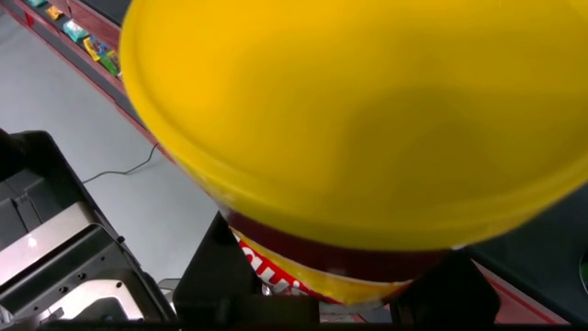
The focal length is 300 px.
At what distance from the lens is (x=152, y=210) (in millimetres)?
1316

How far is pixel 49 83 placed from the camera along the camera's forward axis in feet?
5.46

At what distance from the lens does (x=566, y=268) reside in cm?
21.0

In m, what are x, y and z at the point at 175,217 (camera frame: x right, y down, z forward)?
(-0.503, 0.222, 1.286)

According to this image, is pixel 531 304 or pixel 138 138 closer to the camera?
pixel 531 304

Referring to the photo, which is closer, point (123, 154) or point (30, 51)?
point (123, 154)

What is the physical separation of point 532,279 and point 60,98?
2046 millimetres

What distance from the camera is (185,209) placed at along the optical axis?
1295mm

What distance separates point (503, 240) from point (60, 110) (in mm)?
1973

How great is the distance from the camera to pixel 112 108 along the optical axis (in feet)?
5.14

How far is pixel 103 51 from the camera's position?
1.03 metres

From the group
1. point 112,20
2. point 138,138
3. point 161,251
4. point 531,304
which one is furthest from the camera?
point 138,138

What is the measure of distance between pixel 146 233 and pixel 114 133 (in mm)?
579

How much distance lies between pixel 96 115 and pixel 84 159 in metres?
0.25

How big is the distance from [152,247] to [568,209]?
4.326ft

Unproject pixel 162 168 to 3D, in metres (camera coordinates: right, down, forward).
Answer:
(-0.608, 0.014, 1.400)

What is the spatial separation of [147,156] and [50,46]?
1.02m

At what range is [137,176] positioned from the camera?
139.5 centimetres

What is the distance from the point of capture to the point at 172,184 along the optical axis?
1.36 meters

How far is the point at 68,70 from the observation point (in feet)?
5.55

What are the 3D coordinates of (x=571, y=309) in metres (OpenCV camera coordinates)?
(0.184, 0.095, 0.198)

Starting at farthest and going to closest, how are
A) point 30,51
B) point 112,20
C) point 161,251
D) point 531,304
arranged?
point 30,51 → point 161,251 → point 112,20 → point 531,304
